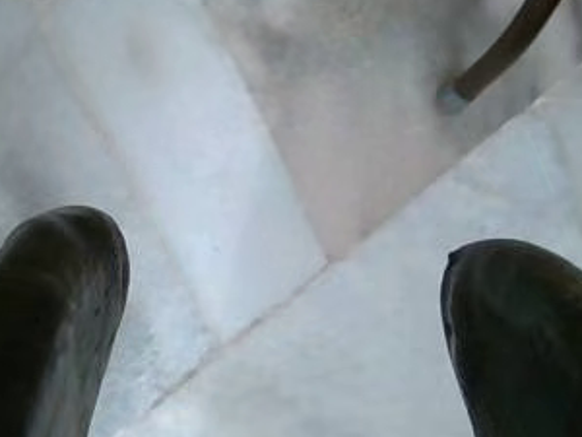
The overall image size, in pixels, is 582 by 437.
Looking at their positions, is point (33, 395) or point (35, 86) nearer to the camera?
point (33, 395)

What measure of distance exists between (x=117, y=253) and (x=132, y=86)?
539mm

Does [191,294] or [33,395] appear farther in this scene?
[191,294]

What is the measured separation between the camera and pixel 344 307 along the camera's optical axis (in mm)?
667

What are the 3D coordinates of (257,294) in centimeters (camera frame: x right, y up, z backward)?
(-3.1, -6.3, -65.1)

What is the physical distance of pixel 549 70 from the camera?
2.280 ft

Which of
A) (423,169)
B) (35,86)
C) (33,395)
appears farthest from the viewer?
(423,169)

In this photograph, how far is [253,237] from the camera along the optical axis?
648mm

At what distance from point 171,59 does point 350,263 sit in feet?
0.742

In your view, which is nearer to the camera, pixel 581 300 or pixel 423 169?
pixel 581 300

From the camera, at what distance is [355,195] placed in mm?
666

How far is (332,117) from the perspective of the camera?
658 millimetres

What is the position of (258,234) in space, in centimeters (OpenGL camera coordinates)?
(-3.0, -1.3, -64.8)

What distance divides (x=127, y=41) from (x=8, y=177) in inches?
5.68

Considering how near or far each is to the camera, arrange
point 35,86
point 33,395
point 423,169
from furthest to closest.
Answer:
point 423,169, point 35,86, point 33,395

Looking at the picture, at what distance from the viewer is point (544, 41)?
2.264 ft

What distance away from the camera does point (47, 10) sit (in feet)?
1.953

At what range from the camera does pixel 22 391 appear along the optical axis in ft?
0.202

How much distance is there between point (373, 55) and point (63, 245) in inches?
23.76

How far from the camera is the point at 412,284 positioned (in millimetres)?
681

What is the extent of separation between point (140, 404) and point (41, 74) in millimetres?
280

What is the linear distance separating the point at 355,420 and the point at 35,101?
37.8 cm

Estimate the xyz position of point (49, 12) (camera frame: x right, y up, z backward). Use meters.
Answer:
(-0.193, 0.163, -0.596)
